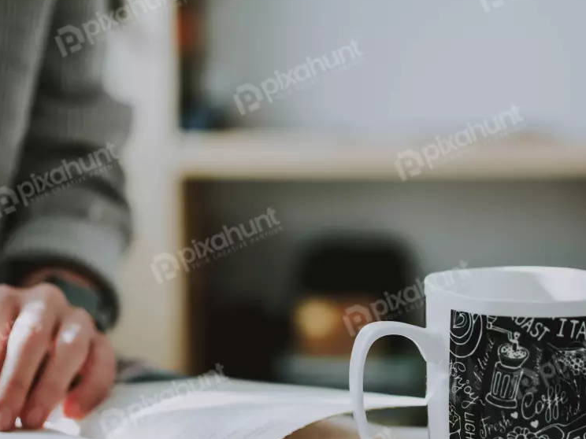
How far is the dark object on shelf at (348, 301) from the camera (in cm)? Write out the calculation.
Endpoints: (294, 294), (421, 294)
Physical size ≈ 24.5 cm
Apparent size = 421 − 294 = 127 px
Focal length ≈ 810 px
Distance from the camera = focal length × physical size ÷ apparent size = 810 × 24.5 ÷ 127 = 156.3 cm
